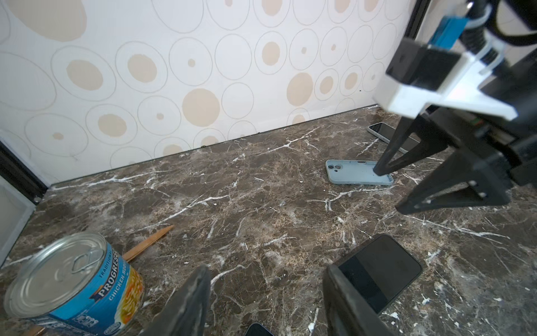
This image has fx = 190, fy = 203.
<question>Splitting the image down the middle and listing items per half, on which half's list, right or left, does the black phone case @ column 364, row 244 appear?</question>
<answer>right</answer>
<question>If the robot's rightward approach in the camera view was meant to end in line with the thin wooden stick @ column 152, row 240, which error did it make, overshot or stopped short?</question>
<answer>overshot</answer>
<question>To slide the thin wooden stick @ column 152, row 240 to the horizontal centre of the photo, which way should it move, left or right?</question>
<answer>right</answer>
